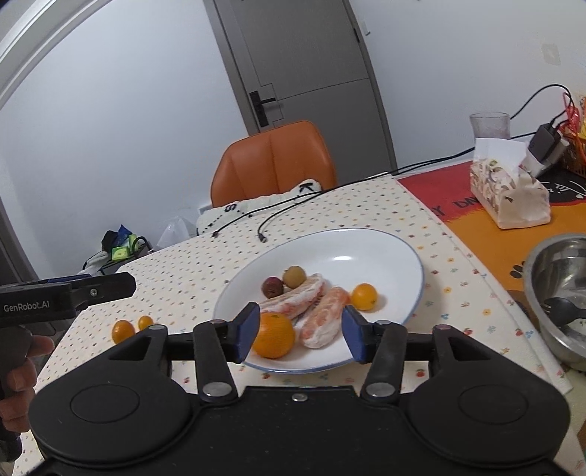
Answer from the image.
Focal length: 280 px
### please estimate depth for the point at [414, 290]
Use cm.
roughly 20.9 cm

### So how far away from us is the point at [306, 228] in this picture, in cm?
roughly 46.3 cm

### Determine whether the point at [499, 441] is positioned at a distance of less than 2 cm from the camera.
no

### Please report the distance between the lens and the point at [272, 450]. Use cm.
roughly 3.9 cm

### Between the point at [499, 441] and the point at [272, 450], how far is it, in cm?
roughly 4.4 cm

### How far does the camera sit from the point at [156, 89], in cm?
roughly 148.3 cm

